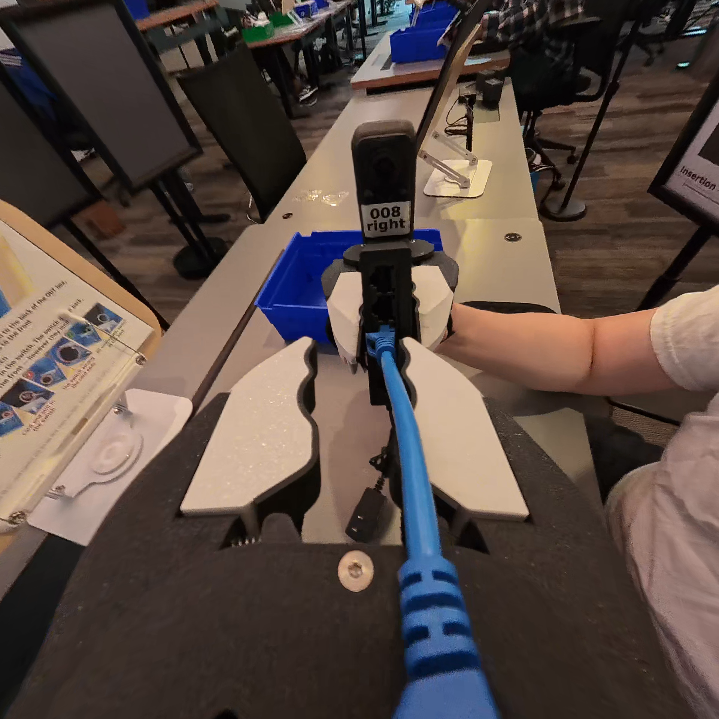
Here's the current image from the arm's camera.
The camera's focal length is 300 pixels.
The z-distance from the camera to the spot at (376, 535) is 36 cm.
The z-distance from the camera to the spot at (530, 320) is 35 cm.
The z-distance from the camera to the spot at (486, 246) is 65 cm.
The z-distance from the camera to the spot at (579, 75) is 158 cm.
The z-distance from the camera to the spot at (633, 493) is 38 cm.
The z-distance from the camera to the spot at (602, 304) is 140 cm.
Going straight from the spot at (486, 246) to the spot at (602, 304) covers 114 cm.
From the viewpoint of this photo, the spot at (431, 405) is 9 cm away.
